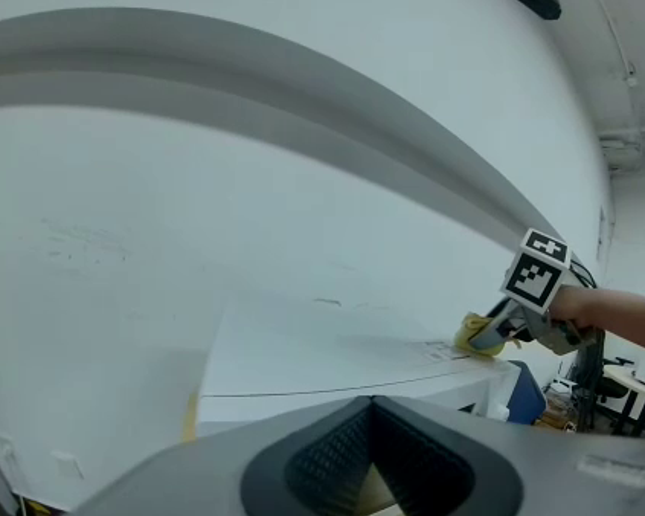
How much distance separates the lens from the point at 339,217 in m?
0.601

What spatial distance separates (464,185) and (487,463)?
3.016 feet

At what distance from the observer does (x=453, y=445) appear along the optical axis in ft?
0.169

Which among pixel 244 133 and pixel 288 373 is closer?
pixel 288 373

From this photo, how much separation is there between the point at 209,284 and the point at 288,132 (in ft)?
1.328

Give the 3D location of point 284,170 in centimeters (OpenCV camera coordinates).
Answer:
(-9.4, -21.1, 55.2)

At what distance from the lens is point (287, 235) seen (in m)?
0.562

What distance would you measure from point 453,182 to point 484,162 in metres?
0.154

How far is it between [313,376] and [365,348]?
0.359 ft

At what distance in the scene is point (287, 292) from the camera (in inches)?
22.34

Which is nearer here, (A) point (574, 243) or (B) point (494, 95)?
(B) point (494, 95)

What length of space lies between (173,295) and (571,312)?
71.1 cm

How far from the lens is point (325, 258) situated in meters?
0.595

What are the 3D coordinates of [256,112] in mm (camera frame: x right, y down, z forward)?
(-164, -350, 520)

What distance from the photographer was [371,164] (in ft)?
2.042

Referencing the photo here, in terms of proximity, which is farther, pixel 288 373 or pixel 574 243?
pixel 574 243

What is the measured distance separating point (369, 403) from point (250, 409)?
0.312ft

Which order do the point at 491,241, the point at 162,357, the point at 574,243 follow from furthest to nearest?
the point at 574,243 > the point at 491,241 > the point at 162,357

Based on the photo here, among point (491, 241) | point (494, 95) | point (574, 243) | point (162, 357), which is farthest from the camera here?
point (574, 243)

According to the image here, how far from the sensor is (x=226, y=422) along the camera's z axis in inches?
5.01

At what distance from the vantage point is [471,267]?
2.593 ft

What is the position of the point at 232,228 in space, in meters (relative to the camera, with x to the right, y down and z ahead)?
(-0.204, -0.069, 0.522)

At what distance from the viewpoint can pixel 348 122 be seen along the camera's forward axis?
592 millimetres
